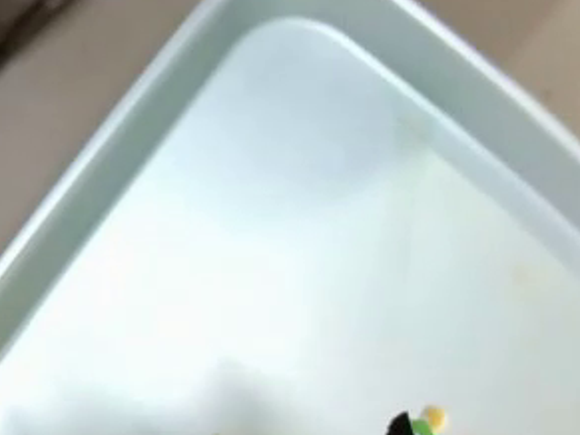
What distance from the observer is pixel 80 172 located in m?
0.216

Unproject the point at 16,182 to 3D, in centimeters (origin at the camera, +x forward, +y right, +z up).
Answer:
(23.7, -9.3, 1.2)

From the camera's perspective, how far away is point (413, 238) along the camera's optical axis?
276 millimetres

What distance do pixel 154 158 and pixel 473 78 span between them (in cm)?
12.6

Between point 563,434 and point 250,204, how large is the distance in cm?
16.2

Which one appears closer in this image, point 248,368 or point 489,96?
point 248,368

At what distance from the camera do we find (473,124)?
0.944 ft

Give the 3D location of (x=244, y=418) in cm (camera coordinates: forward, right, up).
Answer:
(24.5, -1.5, -6.9)

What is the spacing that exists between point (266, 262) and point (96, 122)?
0.078 metres

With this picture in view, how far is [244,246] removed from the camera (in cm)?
25.5

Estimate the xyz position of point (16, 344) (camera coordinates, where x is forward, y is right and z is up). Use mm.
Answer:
(224, -88, -42)

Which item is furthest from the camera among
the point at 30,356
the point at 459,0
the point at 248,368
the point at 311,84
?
the point at 459,0

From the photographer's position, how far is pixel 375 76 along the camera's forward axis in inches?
11.11

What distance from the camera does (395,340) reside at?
10.53 inches

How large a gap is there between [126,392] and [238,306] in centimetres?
4.8

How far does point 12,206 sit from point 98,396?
0.071 m

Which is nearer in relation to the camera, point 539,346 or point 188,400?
point 188,400

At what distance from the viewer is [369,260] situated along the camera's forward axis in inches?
10.60

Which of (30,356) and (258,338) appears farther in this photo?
(258,338)

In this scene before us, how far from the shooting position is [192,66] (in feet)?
0.807

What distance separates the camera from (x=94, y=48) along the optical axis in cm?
25.4

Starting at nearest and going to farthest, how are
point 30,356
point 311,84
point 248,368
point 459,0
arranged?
point 30,356, point 248,368, point 311,84, point 459,0

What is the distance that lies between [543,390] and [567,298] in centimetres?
3.9
